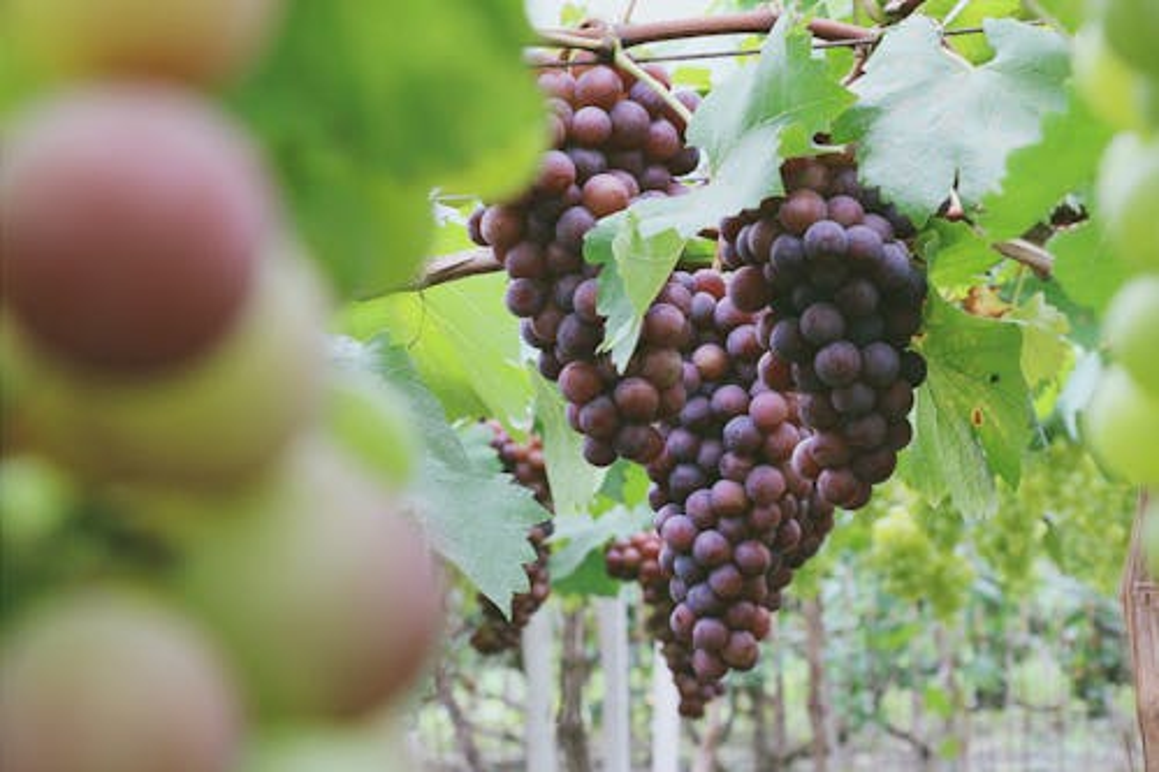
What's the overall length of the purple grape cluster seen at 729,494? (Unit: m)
Maybe 0.23 meters.

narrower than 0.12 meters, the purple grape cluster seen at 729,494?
yes

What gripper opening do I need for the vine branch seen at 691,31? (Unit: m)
Roughly 0.01 meters.

